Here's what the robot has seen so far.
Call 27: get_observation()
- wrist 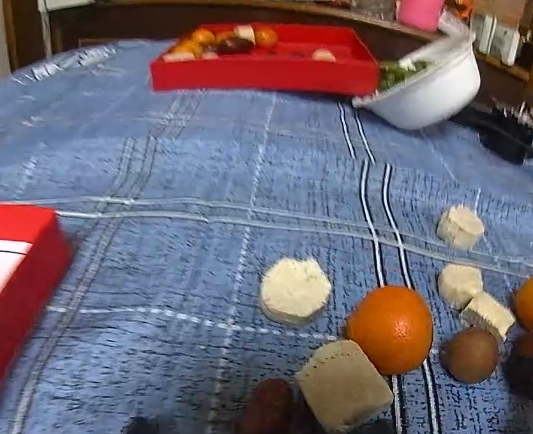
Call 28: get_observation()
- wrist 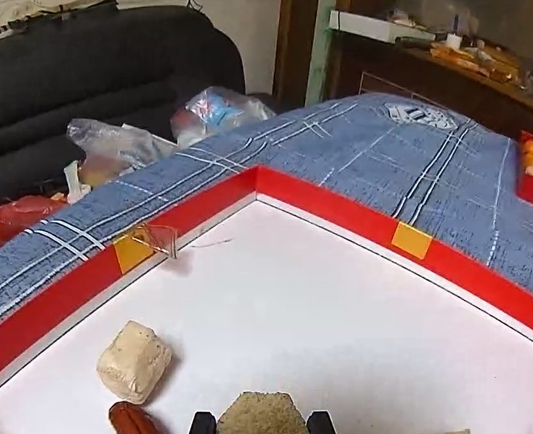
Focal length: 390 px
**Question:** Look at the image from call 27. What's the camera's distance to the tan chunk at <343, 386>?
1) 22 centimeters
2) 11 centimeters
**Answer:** 2

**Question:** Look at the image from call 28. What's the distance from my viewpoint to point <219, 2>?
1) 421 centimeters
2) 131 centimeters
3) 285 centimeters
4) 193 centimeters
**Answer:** 2

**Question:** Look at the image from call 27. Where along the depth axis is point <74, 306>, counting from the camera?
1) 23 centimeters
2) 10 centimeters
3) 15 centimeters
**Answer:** 3

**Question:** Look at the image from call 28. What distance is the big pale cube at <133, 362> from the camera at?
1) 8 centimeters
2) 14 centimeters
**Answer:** 2

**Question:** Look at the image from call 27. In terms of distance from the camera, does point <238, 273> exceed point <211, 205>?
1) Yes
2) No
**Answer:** 2

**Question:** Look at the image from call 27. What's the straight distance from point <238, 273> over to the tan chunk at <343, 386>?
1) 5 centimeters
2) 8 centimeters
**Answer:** 2

